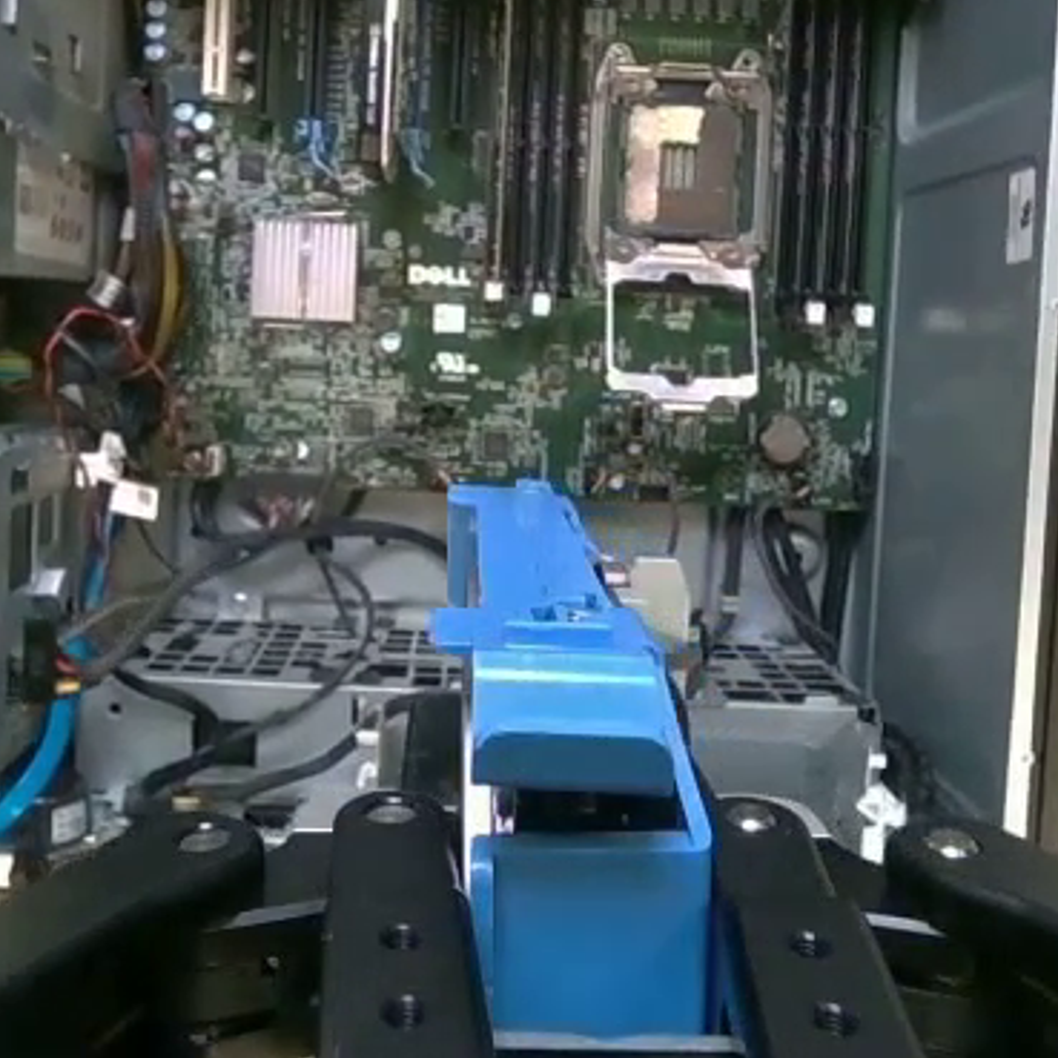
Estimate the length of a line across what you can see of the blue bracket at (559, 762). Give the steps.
Actual size ≈ 2.1 cm
Endpoints: (473, 774), (686, 745)
Size in pixels = √((686 − 473)² + (774 − 745)²) = 215 px
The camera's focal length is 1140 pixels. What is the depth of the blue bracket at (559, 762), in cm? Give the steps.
Depth = focal length × actual size ÷ size in pixels = 1140 × 2.1 ÷ 215 = 11.1 cm
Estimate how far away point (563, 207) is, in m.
0.490
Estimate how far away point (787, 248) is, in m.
0.491
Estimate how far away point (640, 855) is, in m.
0.106
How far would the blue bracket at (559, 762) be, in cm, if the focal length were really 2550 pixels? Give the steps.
Depth = focal length × actual size ÷ size in pixels = 2550 × 2.1 ÷ 215 = 24.9 cm
